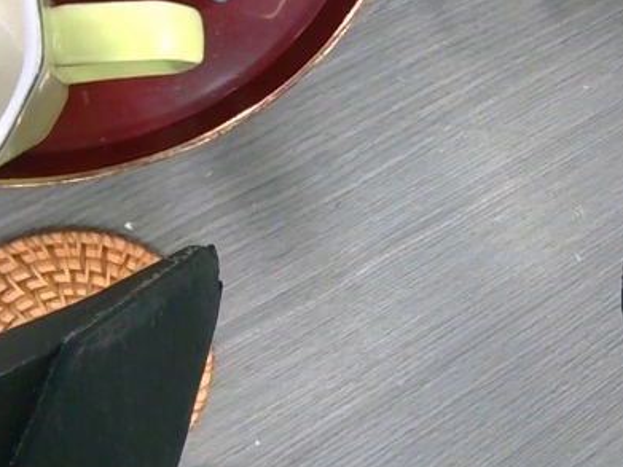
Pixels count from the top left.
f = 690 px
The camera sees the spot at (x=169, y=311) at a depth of 5.1 inches.
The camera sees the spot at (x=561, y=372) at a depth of 13.4 inches.
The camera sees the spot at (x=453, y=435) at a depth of 13.1 inches.
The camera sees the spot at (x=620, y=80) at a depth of 12.8 inches.
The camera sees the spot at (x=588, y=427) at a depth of 13.7 inches.
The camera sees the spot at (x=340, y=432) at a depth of 12.6 inches.
